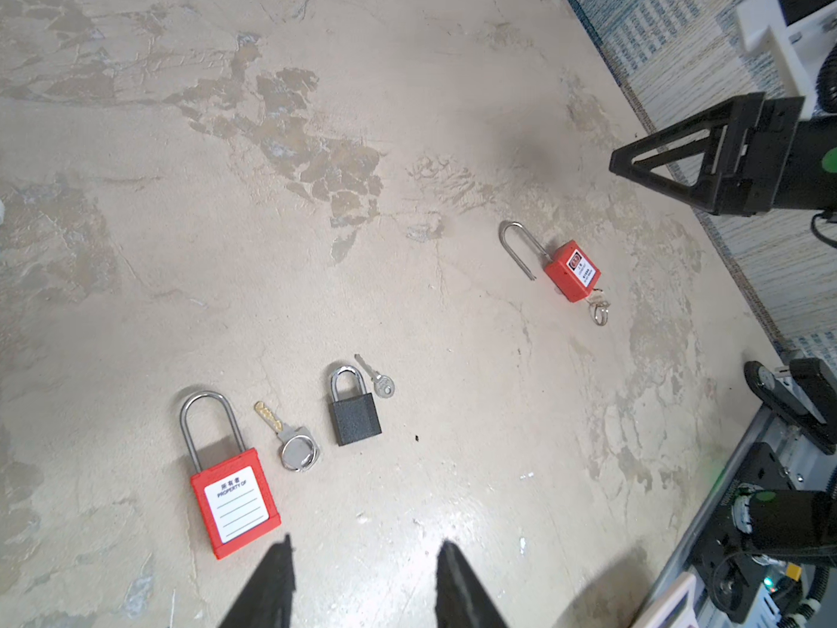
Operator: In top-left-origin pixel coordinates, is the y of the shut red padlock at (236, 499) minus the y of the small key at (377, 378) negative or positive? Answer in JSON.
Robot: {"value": "positive"}
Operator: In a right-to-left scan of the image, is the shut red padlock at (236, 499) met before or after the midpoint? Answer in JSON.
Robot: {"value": "after"}
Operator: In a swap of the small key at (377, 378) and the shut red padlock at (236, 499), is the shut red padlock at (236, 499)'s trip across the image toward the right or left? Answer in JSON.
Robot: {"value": "right"}
